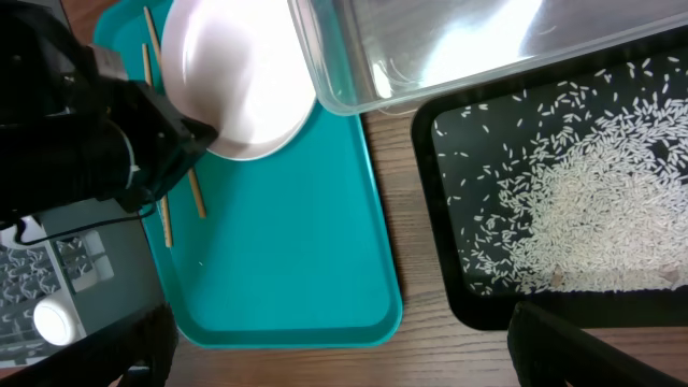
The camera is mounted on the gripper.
Looking at the chopstick at pixel (197,200) and the teal tray at pixel (275,269), the one closer to the robot's fingers is the teal tray.
Measured along the approach axis, the fingertips are short of the black tray at pixel (648,307) by 126 millimeters.
Horizontally, the black tray at pixel (648,307) is offset from the gripper to the right.
